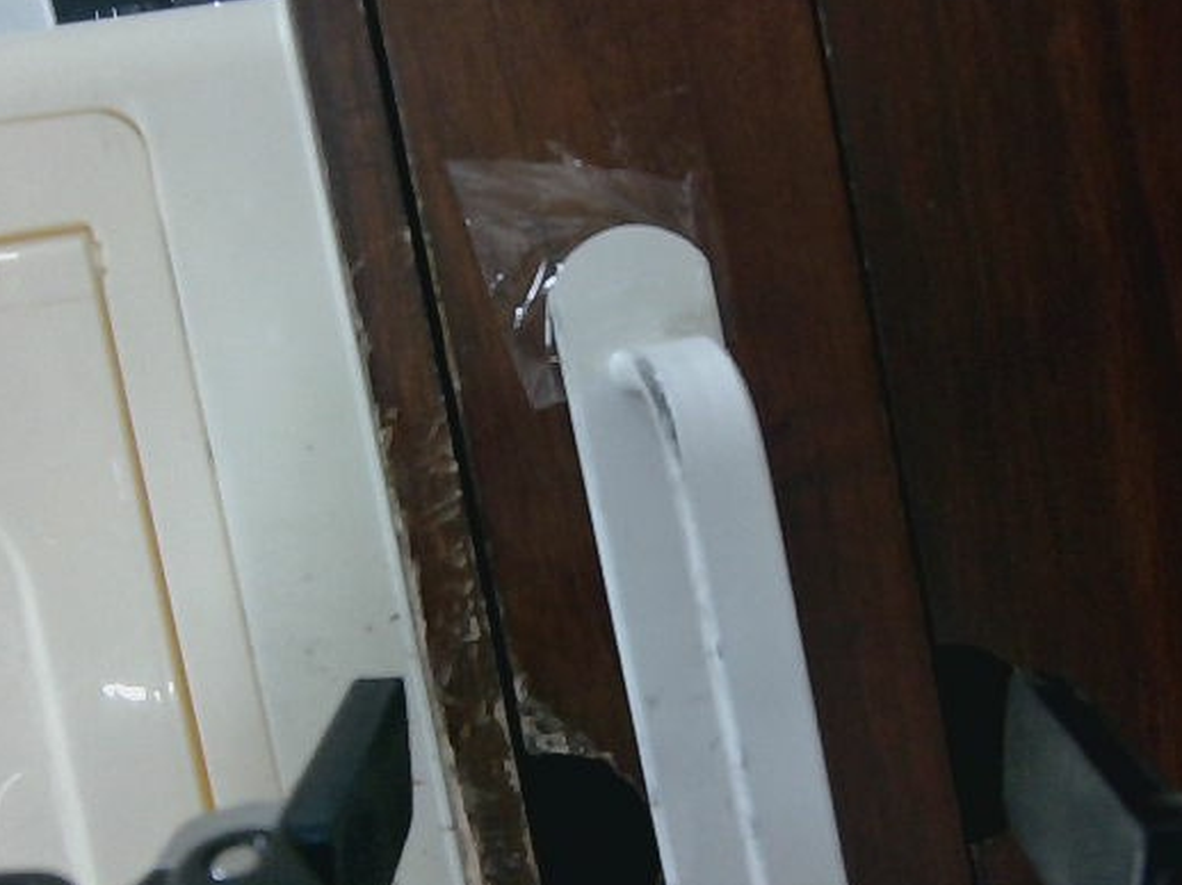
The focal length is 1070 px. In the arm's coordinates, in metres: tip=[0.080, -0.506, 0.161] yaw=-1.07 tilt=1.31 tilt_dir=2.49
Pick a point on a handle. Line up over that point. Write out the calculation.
Handle: pixel (672, 459)
Where the gripper would land: (732, 675)
Error right in the image ≈ -0.021 m
Error up in the image ≈ 0.026 m
Image right, in the arm's axes = (cos(yaw), sin(yaw)) = (cos(-1.07), sin(-1.07)) = (0.480, -0.877)
Image up, in the arm's axes = (-sin(yaw), cos(yaw)) = (0.877, 0.480)
Move = error right * image right + error up * image up = -0.021 * (0.480, -0.877) + 0.026 * (0.877, 0.480) = (0.013, 0.031) m
New position = tip + move = (0.080, -0.506) + (0.013, 0.031) = (0.093, -0.475) m
Distance to move = sqrt(0.013^2 + 0.031^2) = 0.034 m
Already lined up (within 0.02 m)? 0.034 >= 0.02, so no
